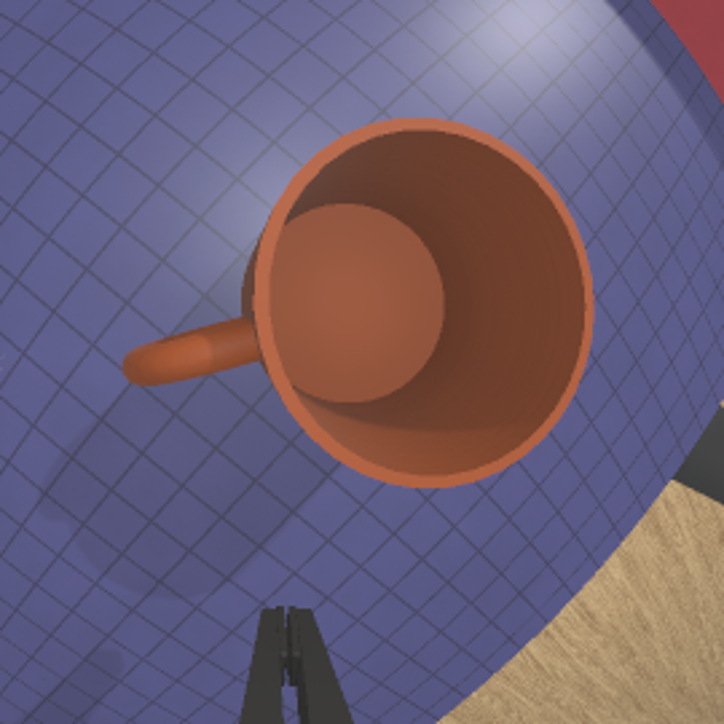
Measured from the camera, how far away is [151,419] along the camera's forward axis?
0.179 metres

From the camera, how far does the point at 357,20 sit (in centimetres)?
18.4

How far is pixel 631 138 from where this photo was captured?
8.84 inches

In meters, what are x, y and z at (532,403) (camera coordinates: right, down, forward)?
(0.045, 0.009, 0.127)

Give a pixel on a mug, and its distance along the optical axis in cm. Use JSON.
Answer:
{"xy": [408, 304], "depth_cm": 19.7}

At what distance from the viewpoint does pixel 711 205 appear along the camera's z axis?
0.245 metres

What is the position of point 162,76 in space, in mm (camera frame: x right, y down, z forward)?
(-70, -116, 166)

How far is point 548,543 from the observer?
23.5 centimetres

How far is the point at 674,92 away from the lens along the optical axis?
23.2cm

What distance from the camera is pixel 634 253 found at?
0.754ft

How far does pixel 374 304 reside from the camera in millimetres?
193
